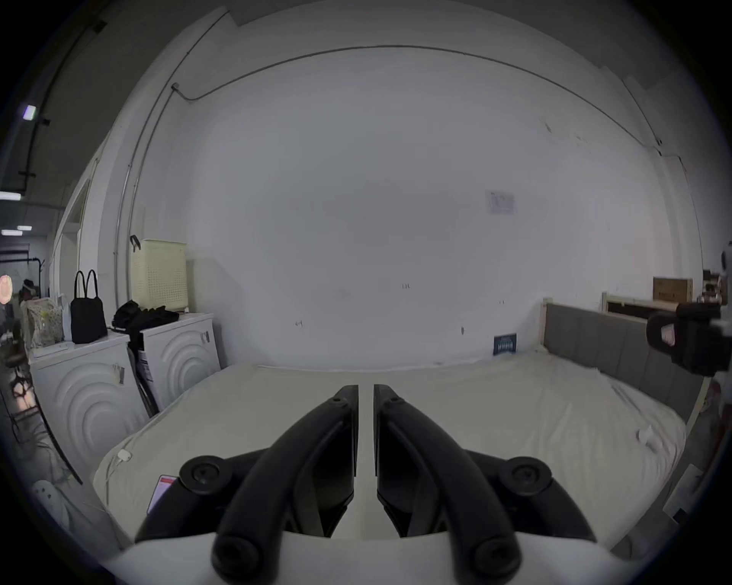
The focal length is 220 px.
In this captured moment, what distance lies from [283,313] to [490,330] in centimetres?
130.0

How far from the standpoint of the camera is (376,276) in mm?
1226

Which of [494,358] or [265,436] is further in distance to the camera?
[494,358]

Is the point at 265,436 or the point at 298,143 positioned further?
the point at 298,143

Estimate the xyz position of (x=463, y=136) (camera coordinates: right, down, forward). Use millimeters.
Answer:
(654, -1061, 1114)

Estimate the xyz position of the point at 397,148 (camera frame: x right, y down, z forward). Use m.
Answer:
(0.193, -0.915, 1.162)

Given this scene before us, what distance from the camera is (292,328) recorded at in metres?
1.285

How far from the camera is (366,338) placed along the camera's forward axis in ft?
4.107

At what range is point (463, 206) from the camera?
1.159 metres

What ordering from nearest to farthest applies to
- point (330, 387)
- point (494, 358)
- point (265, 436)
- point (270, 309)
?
point (265, 436) < point (330, 387) < point (494, 358) < point (270, 309)

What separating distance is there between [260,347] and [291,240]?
73.1 cm

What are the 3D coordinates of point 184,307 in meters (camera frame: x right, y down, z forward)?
(-1.270, 0.099, 1.165)

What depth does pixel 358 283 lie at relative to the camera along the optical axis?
1.236m

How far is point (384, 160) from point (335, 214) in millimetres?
462

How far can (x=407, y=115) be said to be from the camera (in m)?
1.135

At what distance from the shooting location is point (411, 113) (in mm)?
1130

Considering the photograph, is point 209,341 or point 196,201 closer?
point 209,341

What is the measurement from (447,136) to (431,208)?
567mm

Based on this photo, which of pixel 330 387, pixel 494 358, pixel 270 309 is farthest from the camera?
pixel 270 309

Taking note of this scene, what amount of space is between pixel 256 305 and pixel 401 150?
136.3 cm

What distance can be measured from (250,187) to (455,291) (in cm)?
151.5

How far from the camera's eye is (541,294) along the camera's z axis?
115.0 centimetres

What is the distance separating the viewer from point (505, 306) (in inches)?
46.38
